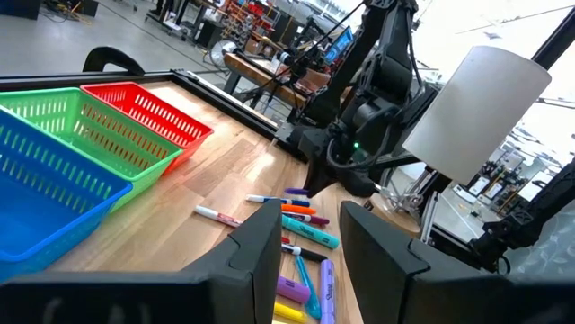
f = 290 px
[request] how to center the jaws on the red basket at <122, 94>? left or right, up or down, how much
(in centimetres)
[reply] 26.8 cm left, then 0.4 cm up
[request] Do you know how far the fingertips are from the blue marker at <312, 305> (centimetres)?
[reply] about 26.0 cm
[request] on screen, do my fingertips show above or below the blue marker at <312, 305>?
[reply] above
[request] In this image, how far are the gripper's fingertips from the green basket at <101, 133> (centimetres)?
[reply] about 36.1 cm
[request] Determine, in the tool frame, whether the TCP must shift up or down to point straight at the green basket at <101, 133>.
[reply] down
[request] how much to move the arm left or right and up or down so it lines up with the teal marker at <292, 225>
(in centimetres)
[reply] 0.7 cm left, then 18.4 cm down
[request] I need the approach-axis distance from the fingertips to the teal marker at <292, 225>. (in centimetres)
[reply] about 29.1 cm
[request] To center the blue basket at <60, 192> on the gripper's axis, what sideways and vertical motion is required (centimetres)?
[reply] 22.4 cm left, then 6.0 cm down
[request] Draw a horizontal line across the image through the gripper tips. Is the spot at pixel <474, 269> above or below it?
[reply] below
